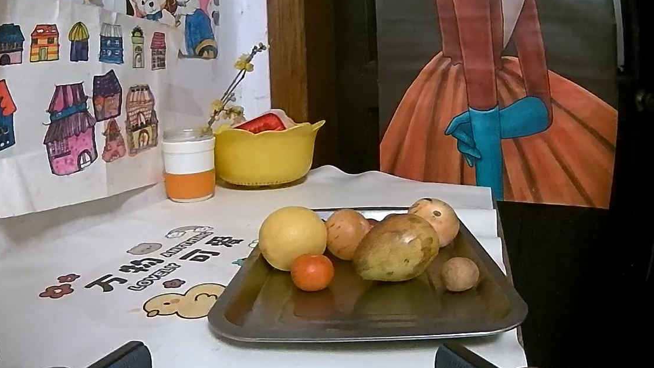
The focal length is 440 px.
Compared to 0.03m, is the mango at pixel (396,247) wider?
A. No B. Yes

B.

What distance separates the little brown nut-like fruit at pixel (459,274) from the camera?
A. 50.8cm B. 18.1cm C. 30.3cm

C.

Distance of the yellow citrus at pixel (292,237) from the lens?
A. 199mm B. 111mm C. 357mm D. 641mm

C.

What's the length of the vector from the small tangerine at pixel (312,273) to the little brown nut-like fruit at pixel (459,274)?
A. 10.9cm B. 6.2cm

A.

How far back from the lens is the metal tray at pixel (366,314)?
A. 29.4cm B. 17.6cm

A.

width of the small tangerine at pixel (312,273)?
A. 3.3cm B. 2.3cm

A.

